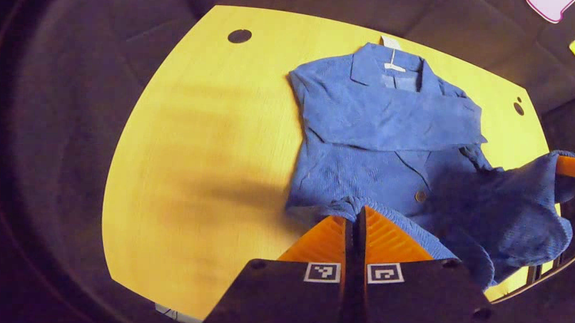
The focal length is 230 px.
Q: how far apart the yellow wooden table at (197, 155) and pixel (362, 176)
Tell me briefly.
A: That's roughly 264 mm.
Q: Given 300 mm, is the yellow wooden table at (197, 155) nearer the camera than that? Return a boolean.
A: false
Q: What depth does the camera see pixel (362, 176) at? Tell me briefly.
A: Looks like 333 mm.
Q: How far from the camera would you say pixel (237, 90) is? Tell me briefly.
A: The depth is 403 mm.
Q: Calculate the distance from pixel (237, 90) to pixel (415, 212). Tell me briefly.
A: ~392 mm
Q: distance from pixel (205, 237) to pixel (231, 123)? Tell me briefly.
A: That's roughly 209 mm.
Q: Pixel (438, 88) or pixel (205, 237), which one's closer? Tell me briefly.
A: Pixel (205, 237) is closer to the camera.
